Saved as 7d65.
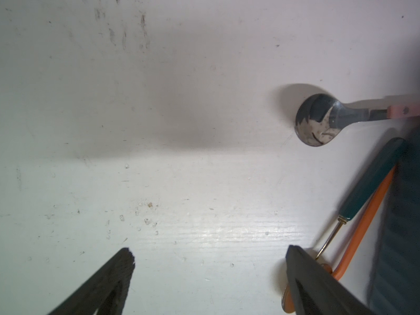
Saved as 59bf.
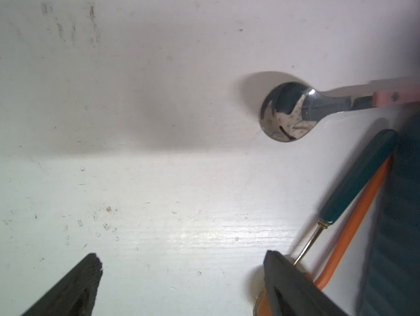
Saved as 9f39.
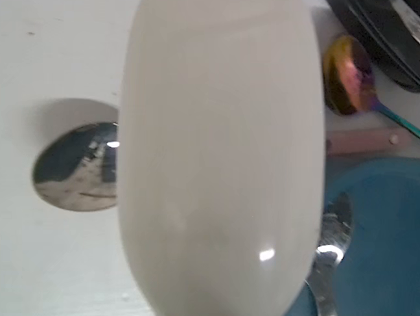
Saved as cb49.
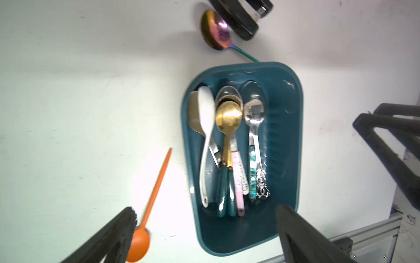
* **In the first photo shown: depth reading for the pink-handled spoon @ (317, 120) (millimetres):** 128
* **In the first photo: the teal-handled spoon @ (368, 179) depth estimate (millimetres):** 161
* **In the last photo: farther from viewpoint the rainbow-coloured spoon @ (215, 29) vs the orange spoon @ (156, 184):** orange spoon
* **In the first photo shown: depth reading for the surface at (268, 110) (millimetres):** 152
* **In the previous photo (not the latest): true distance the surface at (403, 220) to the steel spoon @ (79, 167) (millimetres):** 200
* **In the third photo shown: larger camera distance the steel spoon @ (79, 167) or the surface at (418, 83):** surface at (418, 83)
